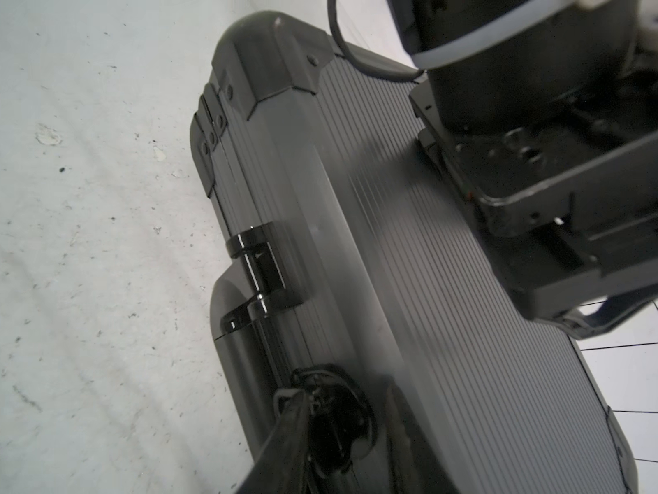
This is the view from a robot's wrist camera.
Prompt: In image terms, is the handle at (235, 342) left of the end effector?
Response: yes

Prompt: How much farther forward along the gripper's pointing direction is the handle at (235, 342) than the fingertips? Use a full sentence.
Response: Looking down the gripper's axis, the fingertips are behind the handle at (235, 342) by 3.4 cm.

